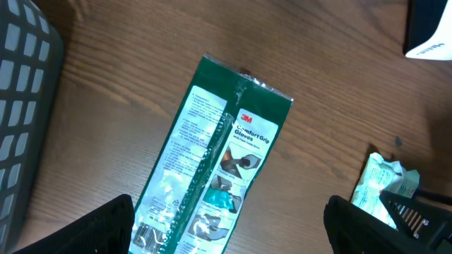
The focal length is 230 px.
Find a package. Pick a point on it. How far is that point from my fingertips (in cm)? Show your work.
Where the fingertips would meet: pixel (225, 208), depth ≈ 9.5 cm
Package: pixel (229, 119), depth ≈ 30.6 cm
Forward = object depth − fingertip depth = 30.6 − 9.5 = 21.1 cm
Right of the fingertips ≈ 0.3 cm
Down from the fingertips ≈ -4.4 cm
Straight-line distance = √(forward² + right² + down²) = √(21.1² + 0.3² + (-4.4)²) = 21.6 cm
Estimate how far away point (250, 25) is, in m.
0.316
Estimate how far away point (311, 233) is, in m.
0.338
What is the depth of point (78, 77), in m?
0.302
